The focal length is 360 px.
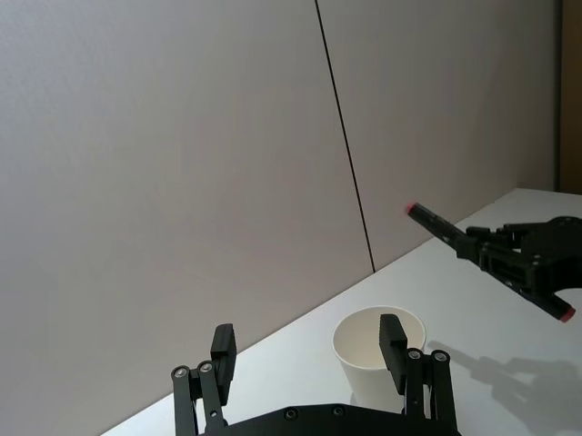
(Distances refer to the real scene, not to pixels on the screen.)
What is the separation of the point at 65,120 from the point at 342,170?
37.3cm

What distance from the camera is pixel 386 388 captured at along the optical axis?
312 millimetres

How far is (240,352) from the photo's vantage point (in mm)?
537

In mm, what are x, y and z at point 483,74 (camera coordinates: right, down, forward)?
(356, -259, 663)

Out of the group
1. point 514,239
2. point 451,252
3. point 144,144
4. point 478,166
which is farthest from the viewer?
point 478,166

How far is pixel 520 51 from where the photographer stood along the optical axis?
2.285 ft

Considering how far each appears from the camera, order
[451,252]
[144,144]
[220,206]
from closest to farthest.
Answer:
[144,144] → [220,206] → [451,252]

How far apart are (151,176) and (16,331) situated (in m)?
0.228

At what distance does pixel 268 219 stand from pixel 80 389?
0.323 metres

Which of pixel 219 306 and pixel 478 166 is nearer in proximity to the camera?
pixel 219 306

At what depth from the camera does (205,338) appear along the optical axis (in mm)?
512

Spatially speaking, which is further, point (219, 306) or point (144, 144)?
point (219, 306)

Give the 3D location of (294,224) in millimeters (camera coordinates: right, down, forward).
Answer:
(2, 18, 543)

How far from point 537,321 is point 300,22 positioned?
0.497m

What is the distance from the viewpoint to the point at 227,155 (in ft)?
1.561

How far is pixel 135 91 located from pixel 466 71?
0.561 metres

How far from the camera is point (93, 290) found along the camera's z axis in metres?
0.430

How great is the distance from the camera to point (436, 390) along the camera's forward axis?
142 millimetres

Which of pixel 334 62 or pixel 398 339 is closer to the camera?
pixel 398 339

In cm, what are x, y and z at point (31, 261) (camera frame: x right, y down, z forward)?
(-29.0, 5.4, 39.4)

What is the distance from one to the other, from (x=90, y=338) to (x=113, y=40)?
35.2 cm

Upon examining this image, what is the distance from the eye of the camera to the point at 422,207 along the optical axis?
0.339 meters

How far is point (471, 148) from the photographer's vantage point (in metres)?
0.690
